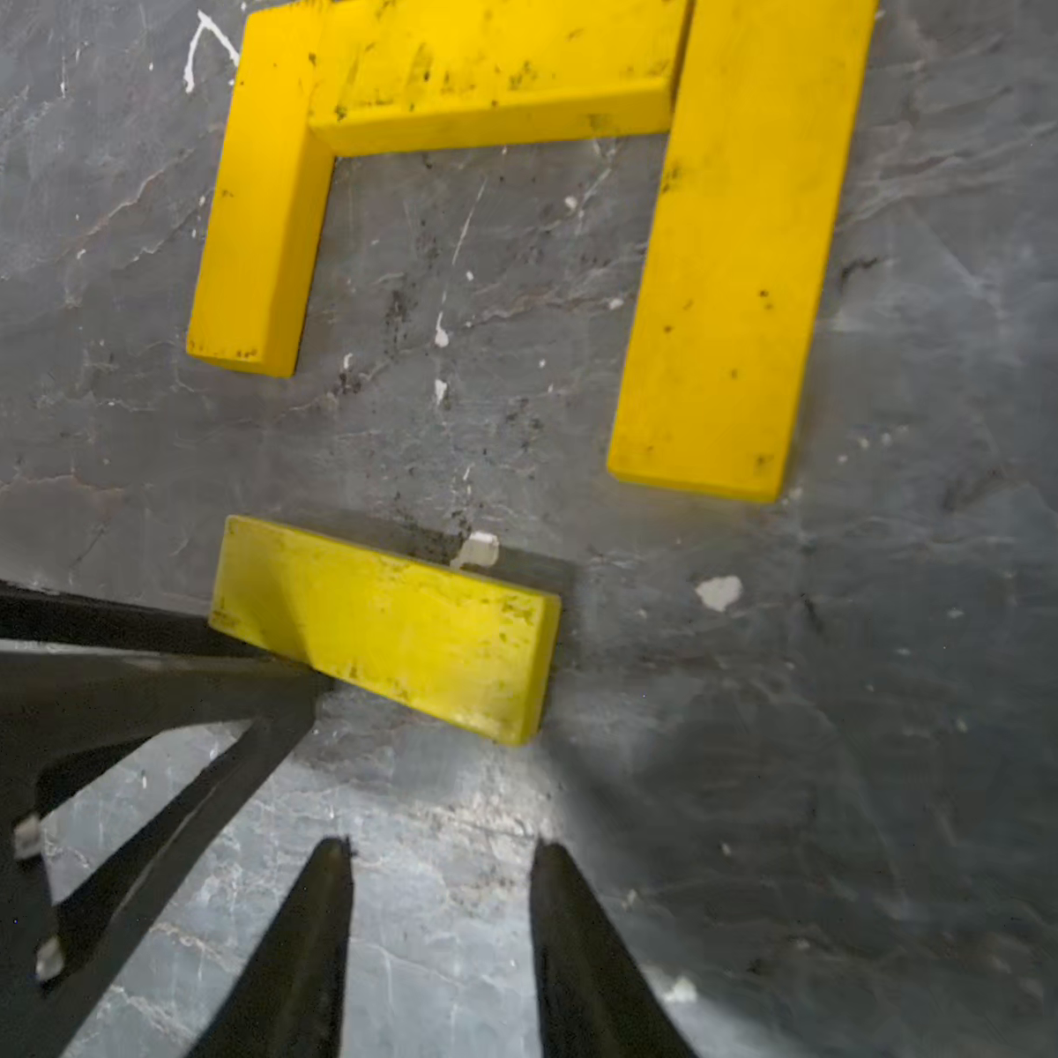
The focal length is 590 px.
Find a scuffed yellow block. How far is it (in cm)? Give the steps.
Position in the image: (275, 163)
Endpoints: (218, 175), (327, 195)
Apparent size = √((327 − 218)² + (195 − 175)²) = 111 px
Physical size ≈ 3.1 cm
Distance from the camera = focal length × physical size / apparent size = 590 × 3.1 / 111 = 16.5 cm
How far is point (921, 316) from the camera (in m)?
0.10
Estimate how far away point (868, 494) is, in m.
0.10
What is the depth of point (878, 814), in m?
0.10
